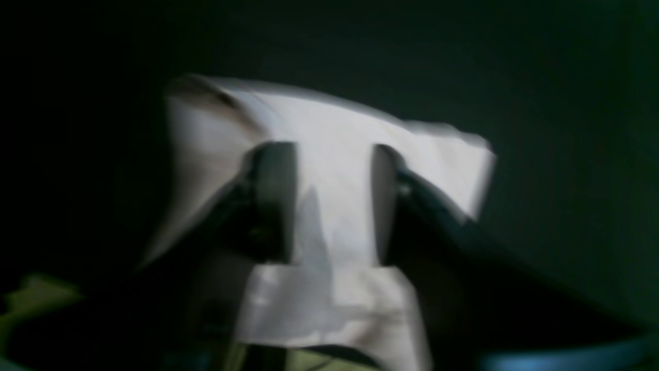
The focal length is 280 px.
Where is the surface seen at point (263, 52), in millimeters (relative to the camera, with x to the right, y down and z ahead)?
(-53, -106, 224)

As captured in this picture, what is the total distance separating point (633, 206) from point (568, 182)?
76 millimetres

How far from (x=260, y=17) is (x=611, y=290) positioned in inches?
15.89

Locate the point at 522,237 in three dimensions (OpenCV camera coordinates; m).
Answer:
(0.174, 0.046, 0.254)

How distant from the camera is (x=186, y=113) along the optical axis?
220 mm

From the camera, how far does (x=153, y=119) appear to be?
21.8 centimetres

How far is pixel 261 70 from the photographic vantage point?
8.85 inches

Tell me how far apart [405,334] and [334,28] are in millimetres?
265

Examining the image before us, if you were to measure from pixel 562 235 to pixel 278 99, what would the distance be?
0.925 ft

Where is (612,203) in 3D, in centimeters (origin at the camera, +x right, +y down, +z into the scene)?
(26.7, 1.7, 26.2)

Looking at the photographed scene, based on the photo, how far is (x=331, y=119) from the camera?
230mm

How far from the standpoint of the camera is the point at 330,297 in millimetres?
237

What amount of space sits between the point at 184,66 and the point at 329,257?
0.19m

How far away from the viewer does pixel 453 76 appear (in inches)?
9.50

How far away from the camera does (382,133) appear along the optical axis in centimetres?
23.5

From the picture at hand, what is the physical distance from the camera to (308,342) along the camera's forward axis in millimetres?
237

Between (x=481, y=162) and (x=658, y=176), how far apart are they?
0.19 meters

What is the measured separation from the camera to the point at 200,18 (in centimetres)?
21.9
